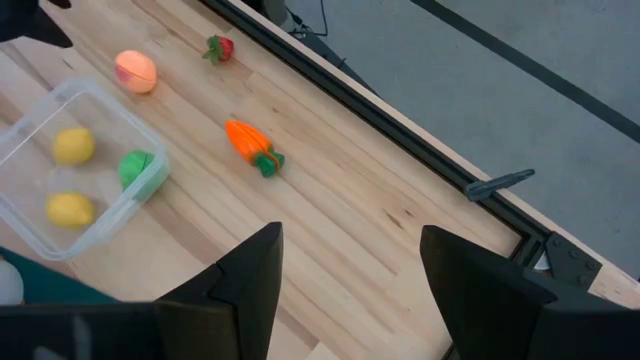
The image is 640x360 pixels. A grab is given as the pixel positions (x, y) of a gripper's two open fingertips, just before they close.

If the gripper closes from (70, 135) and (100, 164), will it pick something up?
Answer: Yes

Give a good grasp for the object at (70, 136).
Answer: [[65, 179], [102, 124]]

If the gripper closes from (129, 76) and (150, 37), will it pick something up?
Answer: No

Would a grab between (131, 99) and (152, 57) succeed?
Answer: Yes

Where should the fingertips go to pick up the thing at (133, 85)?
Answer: [[121, 92], [162, 62]]

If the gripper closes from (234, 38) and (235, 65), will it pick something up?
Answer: No

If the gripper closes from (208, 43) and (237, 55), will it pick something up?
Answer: Yes

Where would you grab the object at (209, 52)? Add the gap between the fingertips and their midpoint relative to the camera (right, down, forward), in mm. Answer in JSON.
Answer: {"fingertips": [[220, 66], [236, 43]], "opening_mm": 44, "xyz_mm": [-128, -184, 468]}

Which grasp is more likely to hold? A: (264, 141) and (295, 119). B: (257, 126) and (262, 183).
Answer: B

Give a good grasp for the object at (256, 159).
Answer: [[236, 165], [269, 134]]

